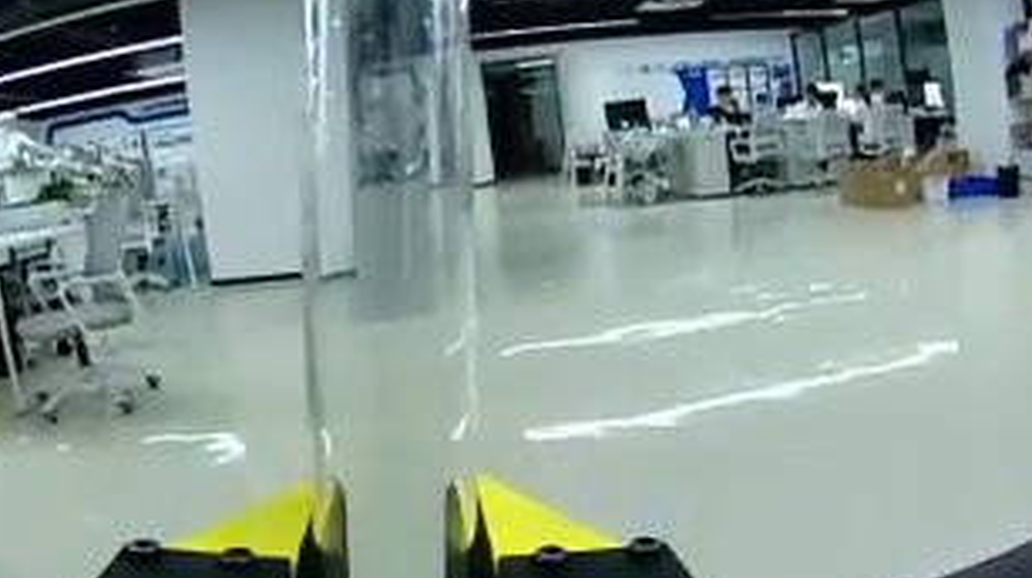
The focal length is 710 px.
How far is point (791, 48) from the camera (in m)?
5.123
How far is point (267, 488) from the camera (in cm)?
197.2
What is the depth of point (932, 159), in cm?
470.4
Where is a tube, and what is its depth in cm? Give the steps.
Location: (388, 159)
Edge pixels: (307, 313), (472, 311)
Size in the image = √((472 − 307)² + (313 − 311)²) = 165 px
Real size ≈ 2.1 cm
Depth = focal length × real size ÷ size in the image = 710 × 2.1 ÷ 165 = 9.0 cm
